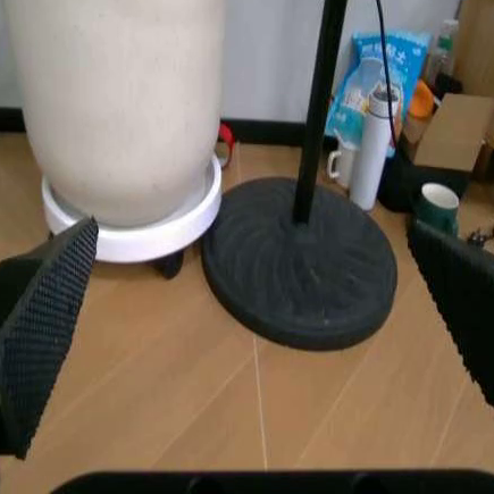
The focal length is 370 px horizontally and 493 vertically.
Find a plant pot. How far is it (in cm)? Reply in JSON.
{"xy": [117, 31], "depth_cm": 52.6}
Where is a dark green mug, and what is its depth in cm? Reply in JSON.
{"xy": [437, 204], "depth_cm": 83.6}
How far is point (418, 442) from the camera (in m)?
0.569
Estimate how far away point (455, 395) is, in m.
0.626
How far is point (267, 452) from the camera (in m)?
0.549
